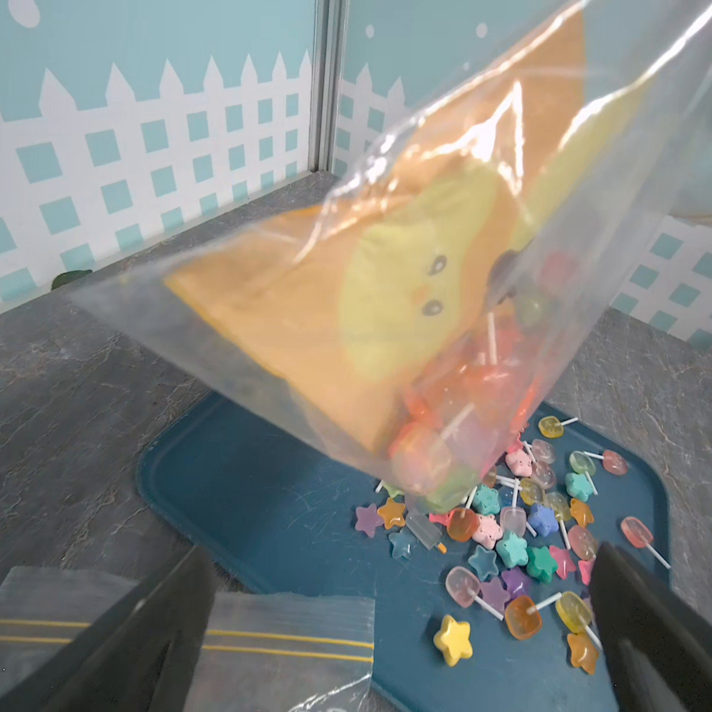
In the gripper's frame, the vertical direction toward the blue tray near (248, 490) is down.
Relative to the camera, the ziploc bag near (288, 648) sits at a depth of 0.190 metres.
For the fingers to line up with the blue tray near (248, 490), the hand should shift 0.111 metres left.
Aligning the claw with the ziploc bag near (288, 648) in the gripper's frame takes 0.053 metres left and 0.119 metres down.
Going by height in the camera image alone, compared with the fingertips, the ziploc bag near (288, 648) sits lower.
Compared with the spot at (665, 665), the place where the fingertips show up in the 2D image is higher.
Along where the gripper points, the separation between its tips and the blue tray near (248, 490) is 0.155 metres.
